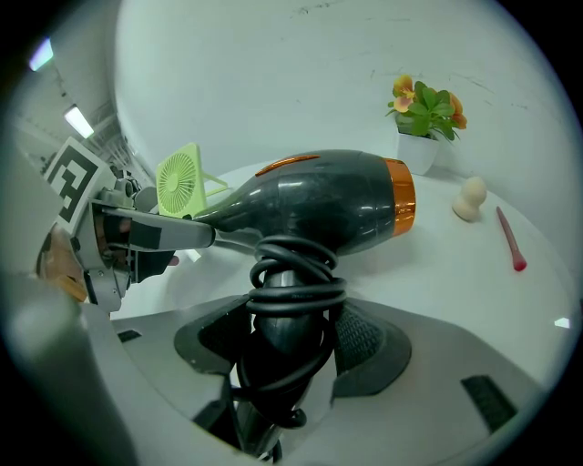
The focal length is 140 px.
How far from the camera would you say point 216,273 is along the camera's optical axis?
6.20 inches

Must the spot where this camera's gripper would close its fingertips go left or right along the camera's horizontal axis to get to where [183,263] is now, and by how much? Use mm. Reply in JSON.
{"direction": "left", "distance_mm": 169}

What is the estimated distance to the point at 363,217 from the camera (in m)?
0.08

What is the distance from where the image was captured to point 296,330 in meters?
0.07

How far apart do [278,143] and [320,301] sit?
0.38 metres

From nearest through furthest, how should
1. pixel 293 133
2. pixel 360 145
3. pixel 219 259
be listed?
pixel 219 259, pixel 360 145, pixel 293 133

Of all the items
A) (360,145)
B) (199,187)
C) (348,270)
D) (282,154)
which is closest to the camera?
(348,270)

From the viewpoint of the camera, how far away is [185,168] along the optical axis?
0.642 feet

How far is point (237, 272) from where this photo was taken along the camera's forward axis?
151mm

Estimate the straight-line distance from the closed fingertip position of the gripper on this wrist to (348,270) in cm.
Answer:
6.4

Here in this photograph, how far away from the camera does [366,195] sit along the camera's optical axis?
74 mm

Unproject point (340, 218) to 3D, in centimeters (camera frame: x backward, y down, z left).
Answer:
(-7.9, -0.8, -2.8)

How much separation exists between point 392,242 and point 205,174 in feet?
0.99

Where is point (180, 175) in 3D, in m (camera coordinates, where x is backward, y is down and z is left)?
(-0.198, -0.102, 0.200)

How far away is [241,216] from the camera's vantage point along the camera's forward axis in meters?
0.10

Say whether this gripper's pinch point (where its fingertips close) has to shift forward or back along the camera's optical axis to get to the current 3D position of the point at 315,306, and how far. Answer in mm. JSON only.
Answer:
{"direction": "back", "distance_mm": 40}

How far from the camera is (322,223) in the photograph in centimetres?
8.1

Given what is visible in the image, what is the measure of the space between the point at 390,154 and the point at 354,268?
246 millimetres

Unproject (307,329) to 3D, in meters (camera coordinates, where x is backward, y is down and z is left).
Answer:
(-0.067, 0.054, -0.008)

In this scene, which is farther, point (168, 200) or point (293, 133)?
point (293, 133)

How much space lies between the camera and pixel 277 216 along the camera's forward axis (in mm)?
86

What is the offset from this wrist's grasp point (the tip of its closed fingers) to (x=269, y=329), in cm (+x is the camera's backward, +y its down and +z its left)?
(3.9, 0.2, 0.6)

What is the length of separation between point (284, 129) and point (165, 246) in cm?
33.4

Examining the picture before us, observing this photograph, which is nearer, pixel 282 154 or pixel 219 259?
pixel 219 259

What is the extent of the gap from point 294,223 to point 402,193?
78 mm

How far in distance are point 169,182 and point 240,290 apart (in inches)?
9.70

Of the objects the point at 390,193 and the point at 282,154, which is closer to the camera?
the point at 390,193
